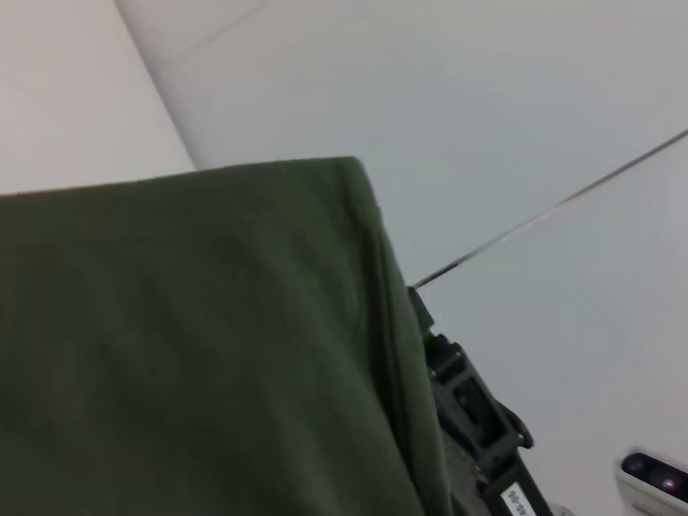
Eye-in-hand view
In this picture, how far from the camera is the point at (x=614, y=354)? Answer in a sentence.
Answer:
The point at (x=614, y=354) sits about 0.608 meters away.
In this picture, how far from the camera is the point at (x=457, y=219)? Answer in a sentence.
Answer:
The point at (x=457, y=219) sits about 0.662 meters away.
In this picture, how far from the camera is the point at (x=52, y=32)? Answer in a sentence.
Answer:
The point at (x=52, y=32) sits about 0.531 meters away.
In this picture, how far from the camera is the point at (x=174, y=113)? Answer in a sentence.
Answer:
The point at (x=174, y=113) sits about 0.759 meters away.
In this picture, how far from the camera is the point at (x=534, y=221)? Answer in a sentence.
Answer:
The point at (x=534, y=221) sits about 0.644 meters away.
In this picture, how far from the camera is the point at (x=589, y=490)? Answer in a sentence.
Answer:
The point at (x=589, y=490) sits about 0.596 meters away.
